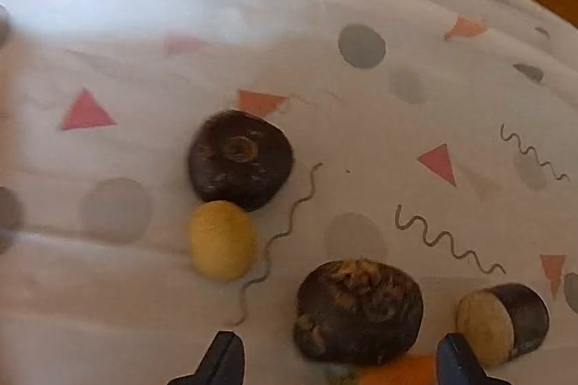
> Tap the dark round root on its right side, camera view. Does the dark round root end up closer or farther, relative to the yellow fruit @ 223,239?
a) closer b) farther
a)
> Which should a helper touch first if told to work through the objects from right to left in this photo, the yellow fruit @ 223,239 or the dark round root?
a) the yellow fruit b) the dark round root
b)
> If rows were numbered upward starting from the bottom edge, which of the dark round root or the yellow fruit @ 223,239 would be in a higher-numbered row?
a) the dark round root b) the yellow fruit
b)
